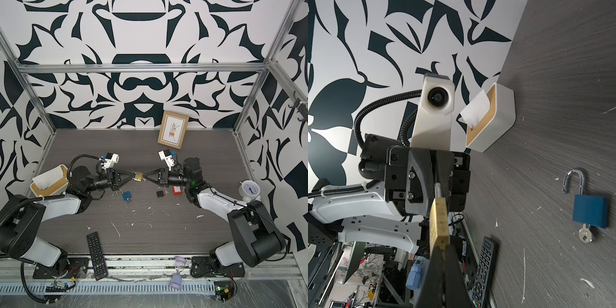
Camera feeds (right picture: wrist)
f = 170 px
Find: distance between gripper tips and the open blue padlock at 590,210.
[A] 56.8 cm
[B] 14.0 cm
[C] 22.3 cm
[D] 35.6 cm
C
